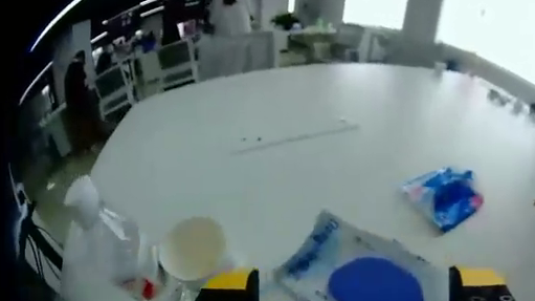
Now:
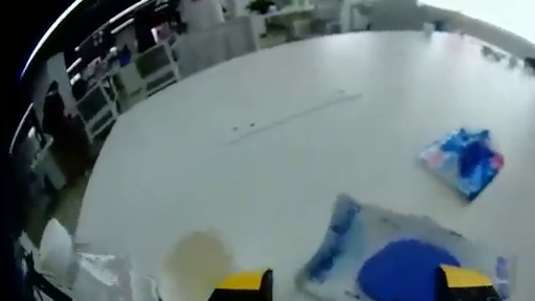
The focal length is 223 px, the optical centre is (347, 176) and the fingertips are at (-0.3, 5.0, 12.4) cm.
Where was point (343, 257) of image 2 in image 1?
[318, 263]
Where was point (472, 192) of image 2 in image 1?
[446, 225]
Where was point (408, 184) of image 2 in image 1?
[387, 211]
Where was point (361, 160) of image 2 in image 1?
[349, 185]
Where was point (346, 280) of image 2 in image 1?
[318, 282]
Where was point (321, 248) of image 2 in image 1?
[300, 251]
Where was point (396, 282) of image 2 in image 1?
[360, 291]
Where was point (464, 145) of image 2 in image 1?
[445, 182]
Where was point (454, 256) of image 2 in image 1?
[416, 278]
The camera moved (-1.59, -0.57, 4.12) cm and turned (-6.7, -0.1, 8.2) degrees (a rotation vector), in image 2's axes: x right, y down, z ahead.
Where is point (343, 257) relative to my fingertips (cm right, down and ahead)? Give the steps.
Same point in image 1: (318, 263)
Lens distortion: too large to triangulate
Estimated depth ≈ 20.3 cm
Right of the camera ≈ -0.4 cm
Down from the camera ≈ 7.7 cm
Offset = (right, down, depth) − fingertips = (-0.4, 7.7, 20.3) − (-0.3, 5.0, 12.4) = (-0.1, 2.7, 7.9) cm
Would the fingertips close on that exact spot? no
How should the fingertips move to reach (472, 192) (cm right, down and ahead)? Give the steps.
Same point in image 1: (446, 225)
Lens distortion: too large to triangulate
Estimated depth ≈ 26.2 cm
Right of the camera ≈ 16.6 cm
Down from the camera ≈ 2.1 cm
Offset = (right, down, depth) − fingertips = (16.6, 2.1, 26.2) − (-0.3, 5.0, 12.4) = (16.9, -2.9, 13.8) cm
Would the fingertips close on that exact spot? no
